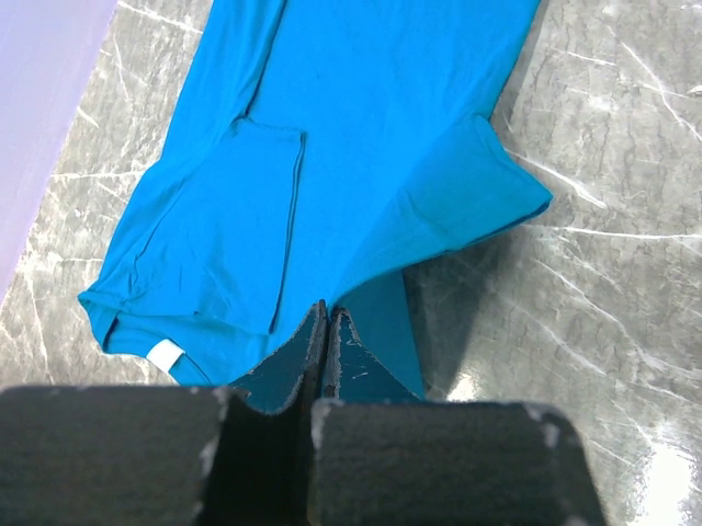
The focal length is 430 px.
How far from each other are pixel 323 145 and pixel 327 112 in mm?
30

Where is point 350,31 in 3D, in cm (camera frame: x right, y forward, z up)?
(0.1, 36.7, 20.2)

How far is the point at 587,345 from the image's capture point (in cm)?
24.4

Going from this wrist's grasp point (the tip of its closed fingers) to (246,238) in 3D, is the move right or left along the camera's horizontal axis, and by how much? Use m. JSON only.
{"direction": "left", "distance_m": 0.081}

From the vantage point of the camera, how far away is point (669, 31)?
10.21 inches

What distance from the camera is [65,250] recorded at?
48.6cm

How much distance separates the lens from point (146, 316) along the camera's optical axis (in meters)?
0.39

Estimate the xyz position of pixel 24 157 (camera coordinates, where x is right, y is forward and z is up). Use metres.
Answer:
(-0.392, 0.512, 0.131)

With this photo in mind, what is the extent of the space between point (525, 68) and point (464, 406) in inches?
12.59

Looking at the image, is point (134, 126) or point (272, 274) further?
point (134, 126)

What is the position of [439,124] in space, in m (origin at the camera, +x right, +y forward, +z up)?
(0.065, 0.310, 0.102)

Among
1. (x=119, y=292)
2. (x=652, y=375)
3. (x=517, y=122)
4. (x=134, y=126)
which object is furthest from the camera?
(x=134, y=126)

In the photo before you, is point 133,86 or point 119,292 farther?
point 133,86

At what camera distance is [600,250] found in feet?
0.82

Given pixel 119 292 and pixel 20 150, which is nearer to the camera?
pixel 119 292

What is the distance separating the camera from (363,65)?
0.35 m

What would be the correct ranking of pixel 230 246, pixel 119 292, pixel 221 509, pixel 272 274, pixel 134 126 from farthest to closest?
pixel 134 126 > pixel 119 292 > pixel 230 246 > pixel 272 274 > pixel 221 509

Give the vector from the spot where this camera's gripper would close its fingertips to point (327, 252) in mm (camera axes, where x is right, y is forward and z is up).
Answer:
(-11, 180, 28)

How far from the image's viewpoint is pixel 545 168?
0.899 feet

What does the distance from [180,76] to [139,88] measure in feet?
0.21

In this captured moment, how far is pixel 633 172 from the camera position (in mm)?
252

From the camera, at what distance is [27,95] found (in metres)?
0.50

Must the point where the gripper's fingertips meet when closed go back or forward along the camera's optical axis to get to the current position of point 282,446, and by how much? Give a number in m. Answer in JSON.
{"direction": "back", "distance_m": 0.100}

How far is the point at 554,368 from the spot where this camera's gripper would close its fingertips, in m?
0.17

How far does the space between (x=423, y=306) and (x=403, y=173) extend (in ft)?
0.32

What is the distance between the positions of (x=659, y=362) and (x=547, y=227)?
0.10m

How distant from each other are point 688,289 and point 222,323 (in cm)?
31.5
